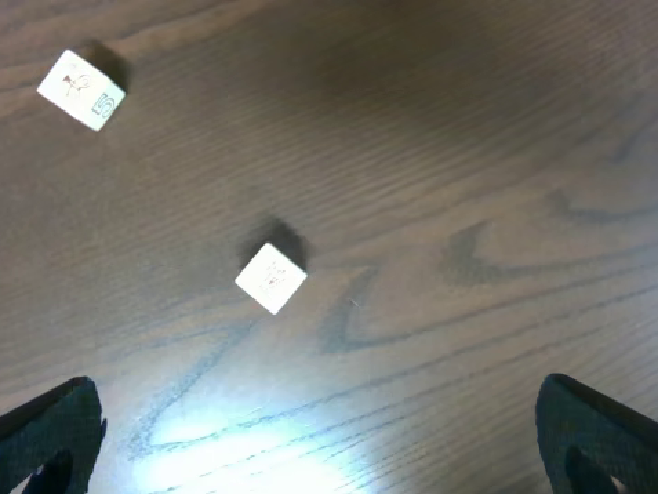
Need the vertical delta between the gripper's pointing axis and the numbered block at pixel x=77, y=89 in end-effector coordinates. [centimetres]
Up: 4.7cm

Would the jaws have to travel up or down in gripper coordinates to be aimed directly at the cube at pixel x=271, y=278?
Down

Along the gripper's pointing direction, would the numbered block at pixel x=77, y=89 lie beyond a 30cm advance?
No

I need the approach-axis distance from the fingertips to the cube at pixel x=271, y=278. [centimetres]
15.4cm

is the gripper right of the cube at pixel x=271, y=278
Yes

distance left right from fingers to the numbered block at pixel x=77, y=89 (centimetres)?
Left: 13.6cm

